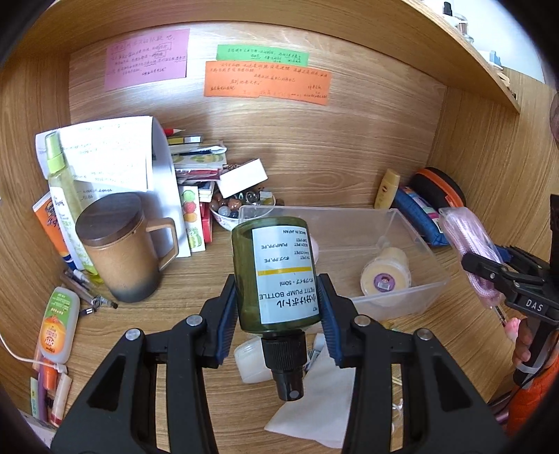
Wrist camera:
Q: how far apart the lidded brown mug located at 118,251 and the pale round case located at 384,276
Measure in millimeters.
A: 303 mm
Q: How far is the white tissue located at 318,391 located from the dark green pump bottle located at 276,272? Measure in millimeters.
A: 142 mm
Q: How far does the camera sit from the white tissue located at 318,391? Measure in millimeters.
A: 146 mm
Q: If you stretched a string from pixel 424,80 straight to pixel 360,171, how long would it be? Measure in millimeters.
A: 281 mm
Q: Is the pale round case located at 384,276 or the lidded brown mug located at 118,251 the nearer one?
A: the lidded brown mug
Q: From where this photo was taken, how far away is pixel 321,205? Measure in millimeters.
A: 459 mm
Q: Compute the norm of the vector from pixel 205,341 to pixel 235,198. Measure in millimeters.
A: 267 mm
Q: farther from camera: pixel 235,198 or the dark green pump bottle located at 276,272?
A: pixel 235,198
